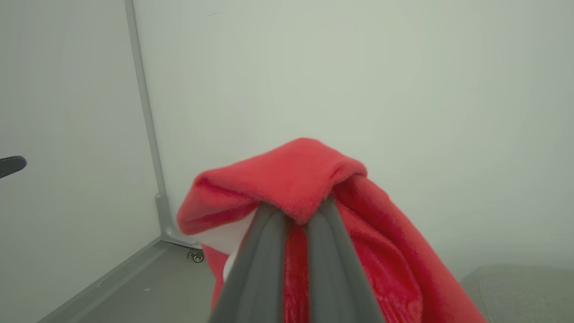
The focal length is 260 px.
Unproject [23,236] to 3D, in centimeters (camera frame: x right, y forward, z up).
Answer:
(-68.3, 61.8, -19.5)

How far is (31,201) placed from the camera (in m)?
0.639

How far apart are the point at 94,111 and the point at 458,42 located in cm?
101.7

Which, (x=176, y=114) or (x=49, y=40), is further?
(x=176, y=114)

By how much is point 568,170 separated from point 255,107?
758 millimetres

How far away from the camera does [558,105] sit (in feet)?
1.599

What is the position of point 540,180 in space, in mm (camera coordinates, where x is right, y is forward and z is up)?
(542, 528, -41)

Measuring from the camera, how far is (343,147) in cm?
68.7

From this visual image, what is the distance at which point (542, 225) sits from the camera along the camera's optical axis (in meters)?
0.544

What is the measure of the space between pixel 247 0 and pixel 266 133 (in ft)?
1.205

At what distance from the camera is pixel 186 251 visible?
1064 millimetres

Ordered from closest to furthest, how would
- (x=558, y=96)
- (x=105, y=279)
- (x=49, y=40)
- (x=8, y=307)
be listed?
(x=558, y=96) < (x=8, y=307) < (x=49, y=40) < (x=105, y=279)

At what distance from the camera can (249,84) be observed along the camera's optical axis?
779 mm

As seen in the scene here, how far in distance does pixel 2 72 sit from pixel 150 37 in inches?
17.11

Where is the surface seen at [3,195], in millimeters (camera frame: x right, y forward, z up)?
(-681, 572, -81)

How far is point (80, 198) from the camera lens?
75.6 centimetres

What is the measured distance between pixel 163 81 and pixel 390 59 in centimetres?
76.0

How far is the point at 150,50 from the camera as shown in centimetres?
91.3

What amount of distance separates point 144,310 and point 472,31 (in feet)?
4.032

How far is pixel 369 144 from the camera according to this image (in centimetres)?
66.8

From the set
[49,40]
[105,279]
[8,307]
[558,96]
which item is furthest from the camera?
[105,279]

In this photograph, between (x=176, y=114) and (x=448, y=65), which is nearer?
(x=448, y=65)

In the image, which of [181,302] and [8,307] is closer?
[8,307]
